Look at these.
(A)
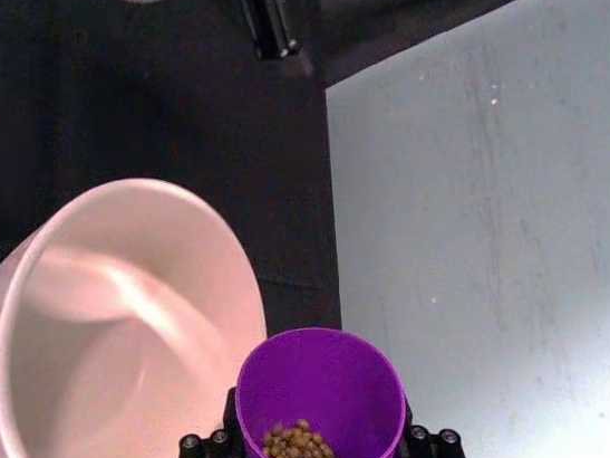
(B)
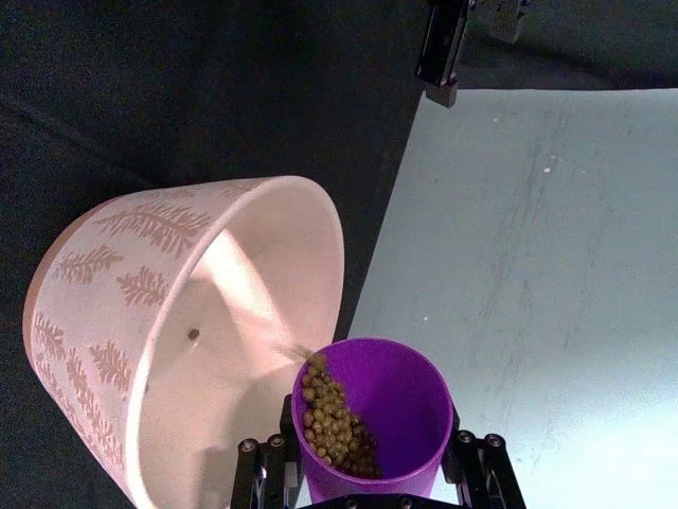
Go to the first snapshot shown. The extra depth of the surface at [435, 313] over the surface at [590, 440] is 12.7 centimetres.
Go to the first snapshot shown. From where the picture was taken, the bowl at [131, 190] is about 16.4 centimetres away.
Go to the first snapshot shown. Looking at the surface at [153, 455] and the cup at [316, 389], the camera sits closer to the cup at [316, 389].
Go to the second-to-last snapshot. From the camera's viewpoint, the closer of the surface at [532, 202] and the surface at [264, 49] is the surface at [264, 49].
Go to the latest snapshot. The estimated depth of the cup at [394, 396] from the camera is 16.5 centimetres.
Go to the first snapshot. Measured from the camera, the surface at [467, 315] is 70.7 centimetres away.
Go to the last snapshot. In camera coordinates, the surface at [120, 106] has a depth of 16.3 centimetres.
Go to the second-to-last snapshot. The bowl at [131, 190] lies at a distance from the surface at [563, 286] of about 67.0 centimetres.
